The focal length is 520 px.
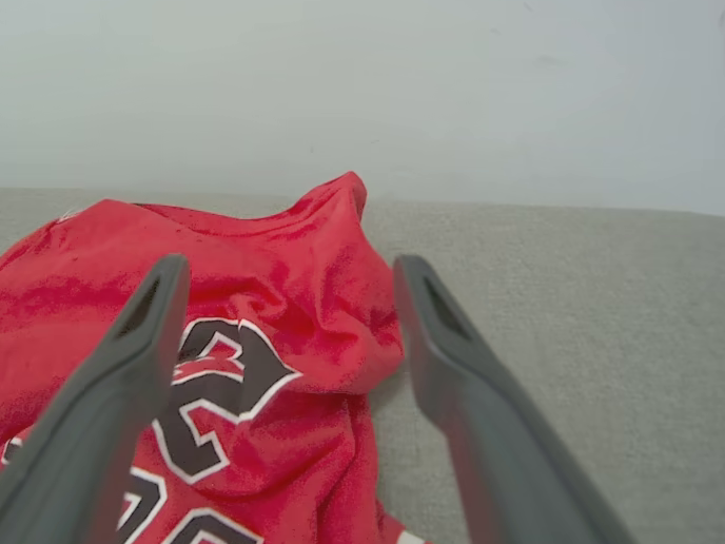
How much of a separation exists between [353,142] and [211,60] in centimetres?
18.1

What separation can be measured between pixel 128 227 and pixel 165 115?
0.324 meters

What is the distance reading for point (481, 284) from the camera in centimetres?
33.1

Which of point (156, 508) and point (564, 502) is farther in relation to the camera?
point (156, 508)

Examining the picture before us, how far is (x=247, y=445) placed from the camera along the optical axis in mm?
187

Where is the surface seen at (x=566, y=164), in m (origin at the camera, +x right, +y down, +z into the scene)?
(0.220, -0.118, 0.590)

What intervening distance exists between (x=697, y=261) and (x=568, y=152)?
24.0cm

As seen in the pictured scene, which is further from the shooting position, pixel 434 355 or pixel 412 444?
pixel 412 444

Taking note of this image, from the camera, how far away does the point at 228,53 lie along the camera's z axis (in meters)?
0.520

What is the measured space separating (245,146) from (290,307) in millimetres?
388

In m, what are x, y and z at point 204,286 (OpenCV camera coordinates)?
(-0.081, 0.007, 0.256)

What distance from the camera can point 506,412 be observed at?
78 millimetres

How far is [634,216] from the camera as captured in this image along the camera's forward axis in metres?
0.432

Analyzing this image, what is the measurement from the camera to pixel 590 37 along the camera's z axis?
1.679 feet

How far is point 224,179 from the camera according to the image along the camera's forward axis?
0.609 meters

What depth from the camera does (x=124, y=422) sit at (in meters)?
0.071

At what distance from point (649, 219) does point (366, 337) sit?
0.308m

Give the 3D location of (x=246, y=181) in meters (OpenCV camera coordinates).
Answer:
(-0.142, -0.111, 0.609)

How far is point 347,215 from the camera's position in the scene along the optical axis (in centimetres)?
25.6

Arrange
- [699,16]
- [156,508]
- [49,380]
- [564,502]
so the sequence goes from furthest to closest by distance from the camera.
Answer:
1. [699,16]
2. [49,380]
3. [156,508]
4. [564,502]

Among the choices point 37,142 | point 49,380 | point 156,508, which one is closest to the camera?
point 156,508

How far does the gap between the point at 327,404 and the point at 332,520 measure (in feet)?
0.145

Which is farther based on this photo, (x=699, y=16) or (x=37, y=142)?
(x=37, y=142)
